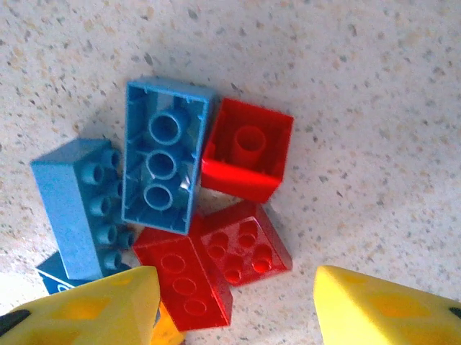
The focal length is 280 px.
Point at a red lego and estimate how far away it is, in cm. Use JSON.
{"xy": [243, 159], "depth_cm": 11.1}
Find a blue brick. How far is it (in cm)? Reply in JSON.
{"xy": [168, 111], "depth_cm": 10.8}
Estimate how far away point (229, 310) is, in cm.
15.8
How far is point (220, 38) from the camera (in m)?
0.116
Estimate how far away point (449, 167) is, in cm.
12.9
